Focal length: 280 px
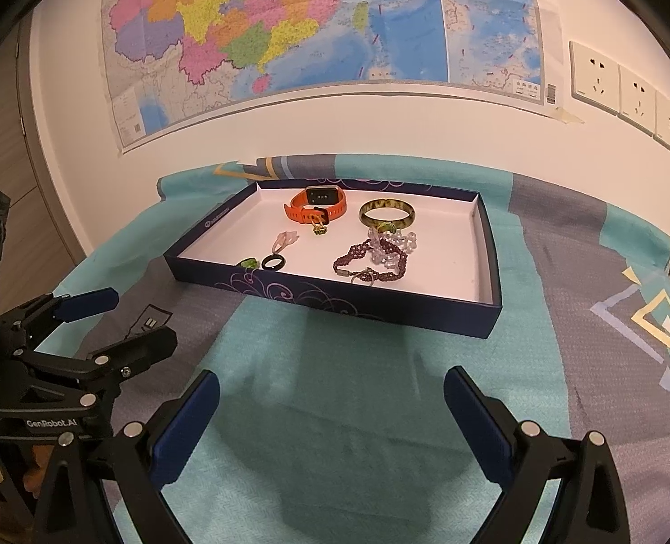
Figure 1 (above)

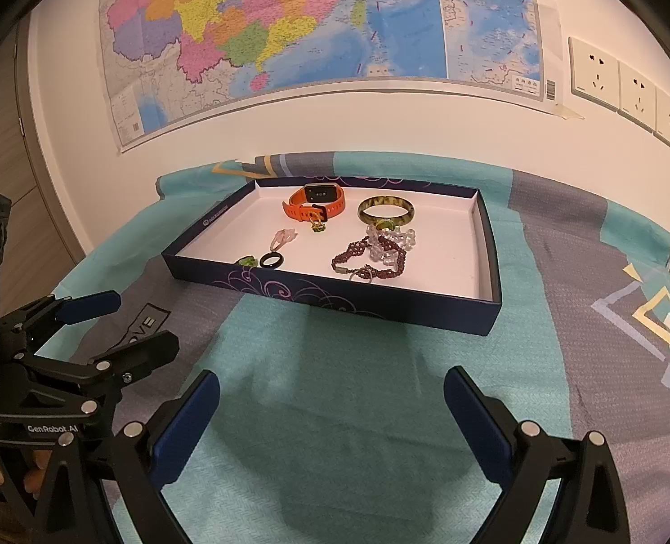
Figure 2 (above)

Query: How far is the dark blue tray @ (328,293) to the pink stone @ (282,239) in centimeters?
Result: 10.8 cm
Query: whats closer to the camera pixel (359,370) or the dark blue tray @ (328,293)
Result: pixel (359,370)
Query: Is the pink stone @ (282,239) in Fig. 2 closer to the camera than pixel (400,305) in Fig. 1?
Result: no
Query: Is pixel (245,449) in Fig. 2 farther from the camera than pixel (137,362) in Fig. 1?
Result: yes
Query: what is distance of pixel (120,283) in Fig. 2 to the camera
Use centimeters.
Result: 26.7 cm
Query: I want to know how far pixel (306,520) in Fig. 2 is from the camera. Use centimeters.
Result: 9.0 cm
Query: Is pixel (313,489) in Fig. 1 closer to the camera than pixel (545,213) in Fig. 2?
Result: yes
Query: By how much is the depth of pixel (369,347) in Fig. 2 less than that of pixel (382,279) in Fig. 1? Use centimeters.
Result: 4.9 cm
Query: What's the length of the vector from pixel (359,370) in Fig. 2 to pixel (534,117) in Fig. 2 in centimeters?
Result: 38.0 cm
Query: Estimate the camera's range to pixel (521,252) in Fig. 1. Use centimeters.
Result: 23.5 cm
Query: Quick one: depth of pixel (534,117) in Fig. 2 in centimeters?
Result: 25.0 cm
